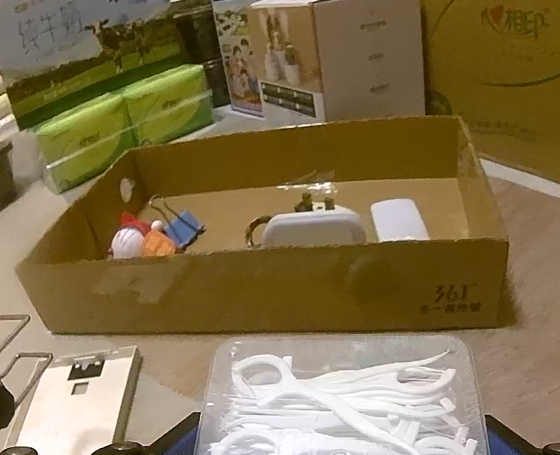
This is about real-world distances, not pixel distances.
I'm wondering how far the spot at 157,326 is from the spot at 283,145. 217 mm
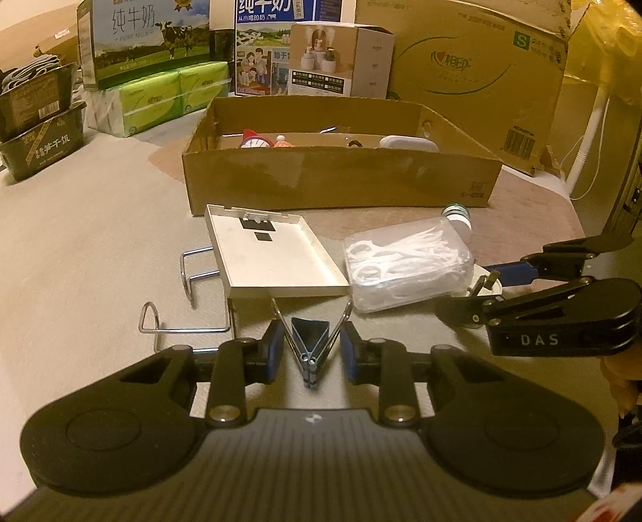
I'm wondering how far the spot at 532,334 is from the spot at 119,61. 649 mm
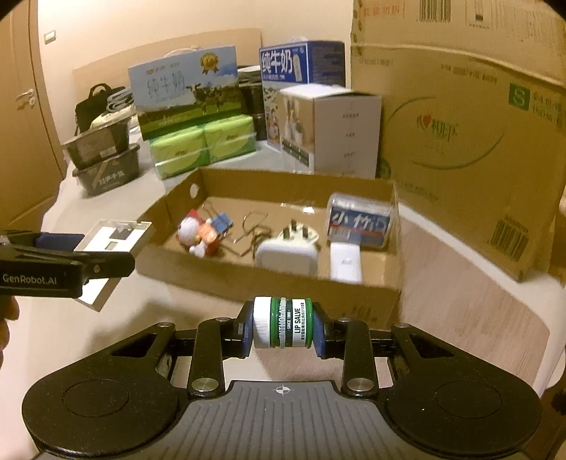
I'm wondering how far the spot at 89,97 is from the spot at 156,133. 1134 mm
